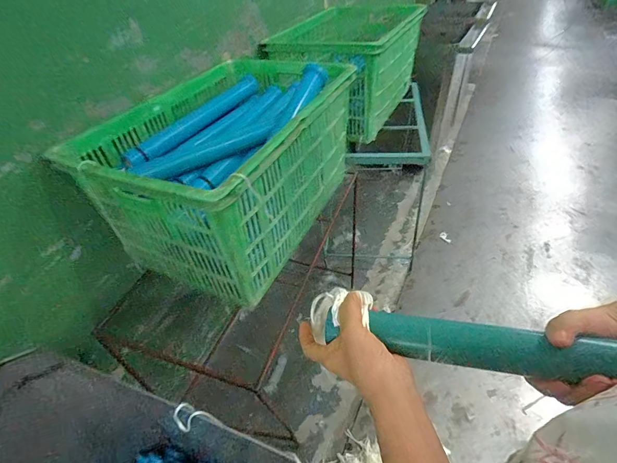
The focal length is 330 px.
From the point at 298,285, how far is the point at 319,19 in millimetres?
1227

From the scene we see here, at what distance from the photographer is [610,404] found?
23.0 centimetres

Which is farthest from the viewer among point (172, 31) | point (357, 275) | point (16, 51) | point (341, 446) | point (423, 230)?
point (423, 230)

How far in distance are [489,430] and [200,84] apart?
1.41 m

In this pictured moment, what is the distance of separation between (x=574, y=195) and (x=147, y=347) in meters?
2.43

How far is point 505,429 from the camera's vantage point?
108.1 centimetres

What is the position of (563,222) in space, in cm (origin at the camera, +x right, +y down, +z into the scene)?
(139.4, -5.0, 180.1)

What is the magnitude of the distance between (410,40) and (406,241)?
36.63 inches

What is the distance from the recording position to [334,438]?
1.10m

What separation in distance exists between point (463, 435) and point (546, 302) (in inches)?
29.08

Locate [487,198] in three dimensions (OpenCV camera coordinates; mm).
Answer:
(1076, -200, 1984)

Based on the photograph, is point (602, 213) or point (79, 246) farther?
point (602, 213)

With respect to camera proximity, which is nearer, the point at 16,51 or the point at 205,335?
the point at 16,51

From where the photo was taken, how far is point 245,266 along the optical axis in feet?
2.09

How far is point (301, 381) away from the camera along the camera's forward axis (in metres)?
1.27

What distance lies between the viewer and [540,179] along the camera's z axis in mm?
2129

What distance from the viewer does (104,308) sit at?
88.2 centimetres

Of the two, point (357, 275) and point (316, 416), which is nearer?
point (316, 416)

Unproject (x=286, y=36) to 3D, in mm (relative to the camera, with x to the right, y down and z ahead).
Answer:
(-86, -757, 1280)

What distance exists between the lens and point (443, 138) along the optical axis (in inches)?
97.75

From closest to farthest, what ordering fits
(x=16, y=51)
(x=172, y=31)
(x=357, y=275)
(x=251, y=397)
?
1. (x=16, y=51)
2. (x=172, y=31)
3. (x=251, y=397)
4. (x=357, y=275)

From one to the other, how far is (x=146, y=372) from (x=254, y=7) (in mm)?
1221

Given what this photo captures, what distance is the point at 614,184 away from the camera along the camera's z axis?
203.5 centimetres
